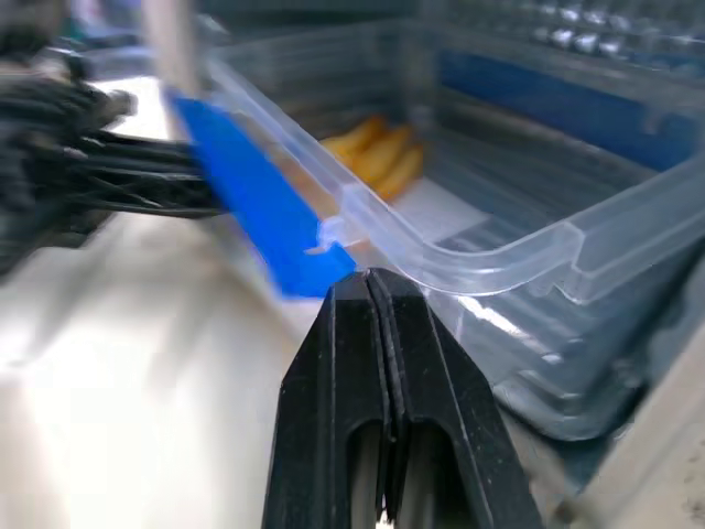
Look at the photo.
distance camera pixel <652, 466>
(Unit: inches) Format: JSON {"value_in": 3.7}
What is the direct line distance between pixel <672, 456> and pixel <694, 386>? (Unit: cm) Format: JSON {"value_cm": 1.9}
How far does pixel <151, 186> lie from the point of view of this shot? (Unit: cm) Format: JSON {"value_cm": 18.0}
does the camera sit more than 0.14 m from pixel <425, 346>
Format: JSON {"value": false}
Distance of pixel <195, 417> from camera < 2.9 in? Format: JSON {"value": false}
